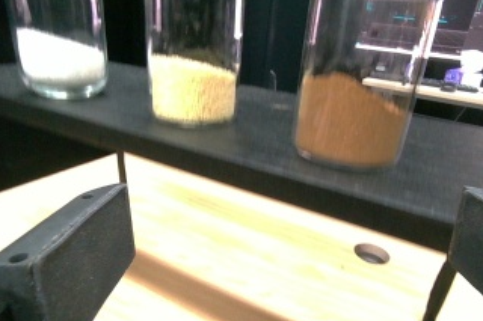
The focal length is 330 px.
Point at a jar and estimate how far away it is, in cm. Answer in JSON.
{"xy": [373, 26], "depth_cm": 13.5}
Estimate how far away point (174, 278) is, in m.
0.379
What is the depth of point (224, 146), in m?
0.172
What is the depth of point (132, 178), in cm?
59.9
